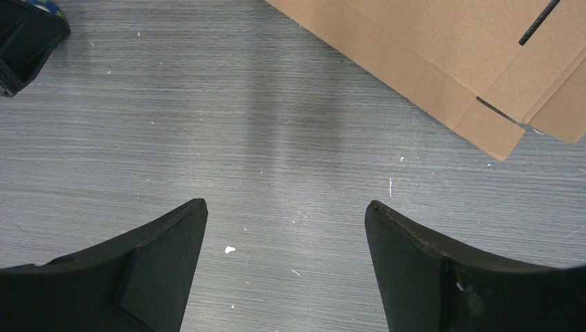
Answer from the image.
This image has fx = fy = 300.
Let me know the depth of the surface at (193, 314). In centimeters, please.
30.4 centimeters

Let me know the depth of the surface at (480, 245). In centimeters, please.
24.4 centimeters

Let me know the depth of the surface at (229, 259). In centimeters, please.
28.0 centimeters

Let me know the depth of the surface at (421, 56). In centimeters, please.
20.3 centimeters

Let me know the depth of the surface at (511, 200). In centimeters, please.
23.1 centimeters

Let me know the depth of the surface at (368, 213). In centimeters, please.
14.4 centimeters

